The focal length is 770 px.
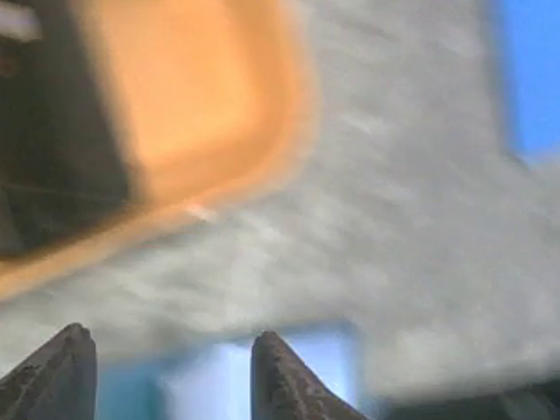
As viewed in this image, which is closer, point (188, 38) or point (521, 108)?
point (188, 38)

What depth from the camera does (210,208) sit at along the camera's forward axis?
34.0 centimetres

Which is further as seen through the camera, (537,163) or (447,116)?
(537,163)

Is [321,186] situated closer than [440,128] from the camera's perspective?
Yes

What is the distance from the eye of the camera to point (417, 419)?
0.31m

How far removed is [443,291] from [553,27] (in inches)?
6.77

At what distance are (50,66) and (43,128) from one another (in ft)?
0.07

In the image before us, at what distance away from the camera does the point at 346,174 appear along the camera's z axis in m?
0.39

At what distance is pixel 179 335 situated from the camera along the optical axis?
1.090 ft

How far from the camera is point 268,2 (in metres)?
0.31

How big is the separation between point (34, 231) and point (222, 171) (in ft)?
0.32

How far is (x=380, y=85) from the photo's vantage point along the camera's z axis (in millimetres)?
399

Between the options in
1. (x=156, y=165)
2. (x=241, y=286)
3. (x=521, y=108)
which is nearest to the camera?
(x=156, y=165)

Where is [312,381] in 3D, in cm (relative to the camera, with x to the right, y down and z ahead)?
(0.5, 2.5, 11.1)

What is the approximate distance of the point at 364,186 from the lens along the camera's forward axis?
1.291ft

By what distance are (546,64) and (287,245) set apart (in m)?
0.21

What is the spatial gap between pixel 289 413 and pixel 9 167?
0.19m

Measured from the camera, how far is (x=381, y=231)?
0.40 m

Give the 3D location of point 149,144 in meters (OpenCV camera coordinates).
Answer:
(-0.055, -0.027, 0.321)

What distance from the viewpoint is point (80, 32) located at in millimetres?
269

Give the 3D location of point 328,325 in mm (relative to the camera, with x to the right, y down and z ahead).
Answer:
(23, 57, 380)

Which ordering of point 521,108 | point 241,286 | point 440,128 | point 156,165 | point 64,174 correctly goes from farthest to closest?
point 521,108, point 440,128, point 241,286, point 156,165, point 64,174

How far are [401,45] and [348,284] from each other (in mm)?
126
